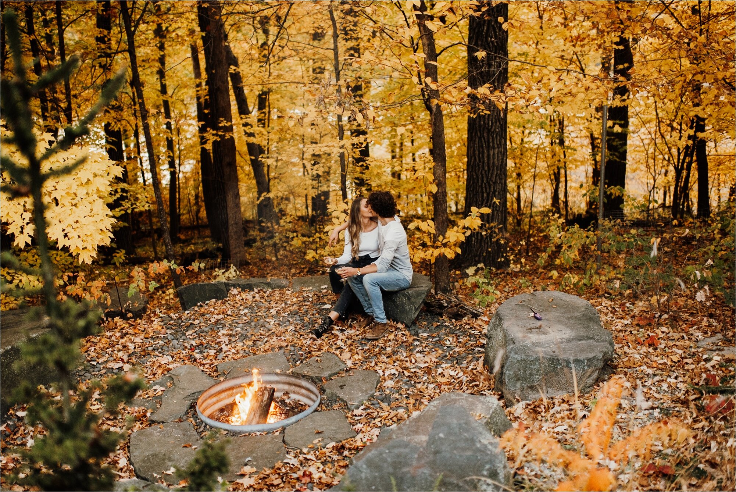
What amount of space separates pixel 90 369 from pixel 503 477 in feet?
14.7

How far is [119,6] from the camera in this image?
939 centimetres

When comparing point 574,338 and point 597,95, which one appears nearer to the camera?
point 574,338

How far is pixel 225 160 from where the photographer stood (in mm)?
8688

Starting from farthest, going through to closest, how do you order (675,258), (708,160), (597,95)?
(708,160)
(675,258)
(597,95)

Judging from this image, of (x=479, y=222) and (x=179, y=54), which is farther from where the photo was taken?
(x=179, y=54)

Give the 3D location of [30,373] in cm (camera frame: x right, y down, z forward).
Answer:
(-316, 119, 438)

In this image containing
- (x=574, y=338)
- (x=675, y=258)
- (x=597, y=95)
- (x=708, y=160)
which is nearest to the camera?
(x=574, y=338)

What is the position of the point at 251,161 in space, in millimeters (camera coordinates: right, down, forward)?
(-3045, -2211, 12211)

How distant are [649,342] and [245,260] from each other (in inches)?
309

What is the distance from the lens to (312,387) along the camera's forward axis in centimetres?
452

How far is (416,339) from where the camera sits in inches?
207

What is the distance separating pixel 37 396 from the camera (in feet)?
6.49

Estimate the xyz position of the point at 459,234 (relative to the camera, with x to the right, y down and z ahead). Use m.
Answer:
(1.08, -0.14, 5.51)

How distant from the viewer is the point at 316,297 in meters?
6.66

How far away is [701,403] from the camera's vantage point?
3320mm

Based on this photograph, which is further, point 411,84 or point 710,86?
point 411,84

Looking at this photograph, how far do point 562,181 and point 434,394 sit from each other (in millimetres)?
12350

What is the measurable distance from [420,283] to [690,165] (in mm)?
7687

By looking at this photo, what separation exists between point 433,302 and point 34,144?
15.5ft

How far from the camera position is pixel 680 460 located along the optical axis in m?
2.72

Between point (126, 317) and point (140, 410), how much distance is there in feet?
8.46

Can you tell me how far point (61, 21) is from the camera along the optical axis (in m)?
8.45
